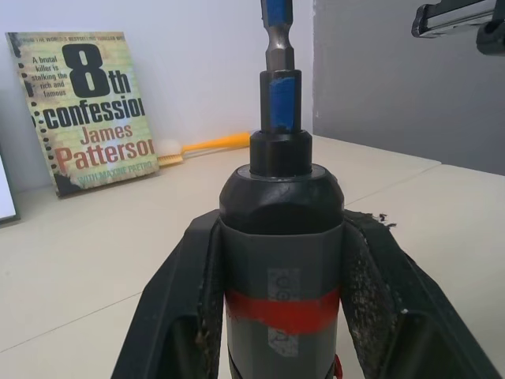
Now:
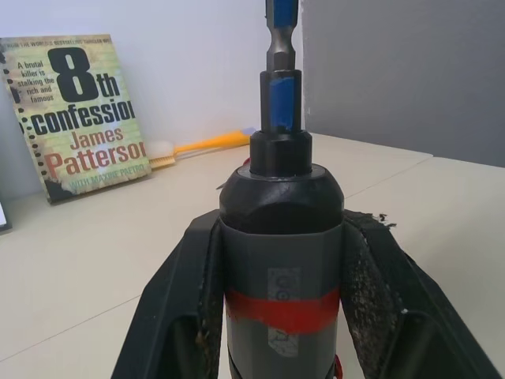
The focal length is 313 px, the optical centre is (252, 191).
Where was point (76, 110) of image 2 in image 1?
[88, 106]
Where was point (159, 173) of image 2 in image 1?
[167, 171]
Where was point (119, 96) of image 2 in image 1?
[130, 93]
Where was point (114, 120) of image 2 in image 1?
[124, 117]
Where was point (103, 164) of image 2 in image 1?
[112, 160]
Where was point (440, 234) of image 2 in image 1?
[446, 242]
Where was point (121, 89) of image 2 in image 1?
[132, 86]
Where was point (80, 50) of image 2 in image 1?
[94, 47]
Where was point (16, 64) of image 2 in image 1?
[31, 58]
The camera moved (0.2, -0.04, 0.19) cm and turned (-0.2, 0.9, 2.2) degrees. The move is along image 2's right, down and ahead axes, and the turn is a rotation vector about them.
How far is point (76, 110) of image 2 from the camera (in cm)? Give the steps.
Match in image 1: (88, 106)
Lens distortion: small
Without the rotation = (88, 106) rotated by (0.2, -0.9, -2.2) degrees = (78, 111)
Shift in x = 78 - 76 = 2 px, too small to triangulate
Depth: about 53.1 cm
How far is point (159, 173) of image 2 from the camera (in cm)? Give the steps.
Match in image 1: (167, 171)
Lens distortion: small
Without the rotation = (167, 171) rotated by (0.2, -0.9, -2.2) degrees = (161, 173)
Shift in x = 161 - 159 = 2 px, too small to triangulate
Depth: about 59.8 cm
